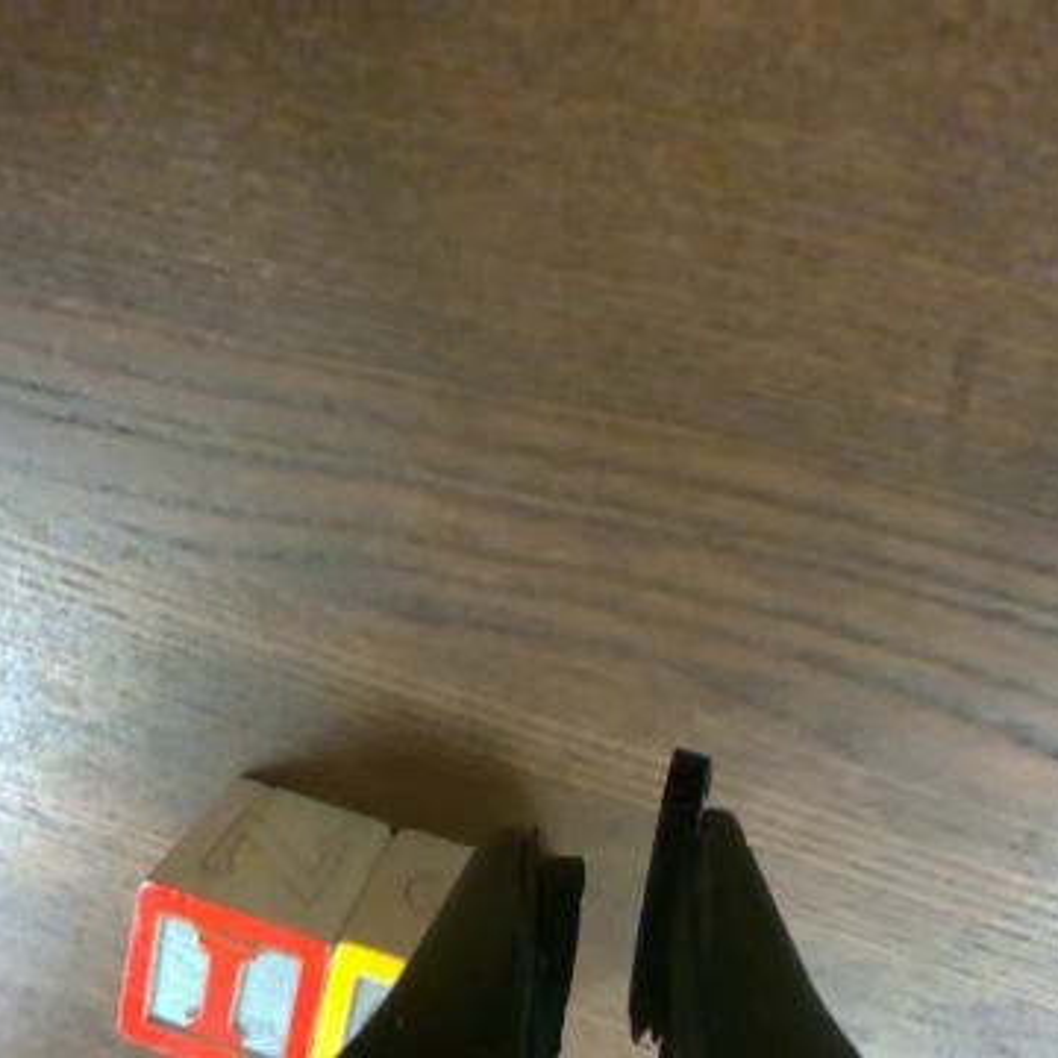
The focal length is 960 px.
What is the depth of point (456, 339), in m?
0.139
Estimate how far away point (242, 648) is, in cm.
15.8
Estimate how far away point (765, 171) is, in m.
0.127
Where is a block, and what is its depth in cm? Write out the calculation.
Pixel: (254, 886)
Edges: (141, 889), (331, 959)
Span in pixels = √((331 − 141)² + (959 − 889)²) = 202 px
Actual span ≈ 3.0 cm
Distance = focal length × actual span / span in pixels = 960 × 3.0 / 202 = 14.3 cm
